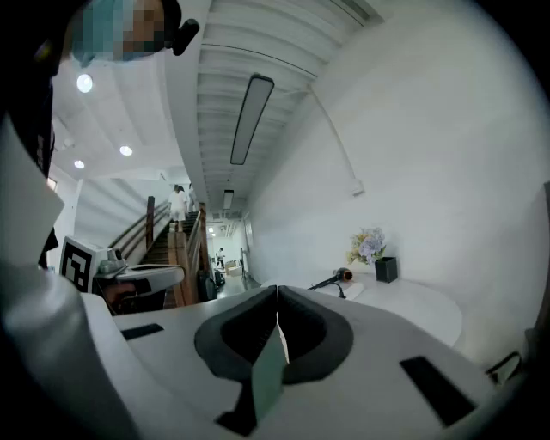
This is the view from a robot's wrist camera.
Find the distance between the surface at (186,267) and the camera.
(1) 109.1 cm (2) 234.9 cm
1
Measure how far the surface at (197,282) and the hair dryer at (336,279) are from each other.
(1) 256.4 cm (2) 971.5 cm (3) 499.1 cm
1
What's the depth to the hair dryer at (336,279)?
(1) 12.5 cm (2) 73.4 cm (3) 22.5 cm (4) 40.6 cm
2
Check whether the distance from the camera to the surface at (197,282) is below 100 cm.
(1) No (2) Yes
1
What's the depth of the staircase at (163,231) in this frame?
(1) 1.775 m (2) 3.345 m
2
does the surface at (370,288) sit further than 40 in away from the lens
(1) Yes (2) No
2
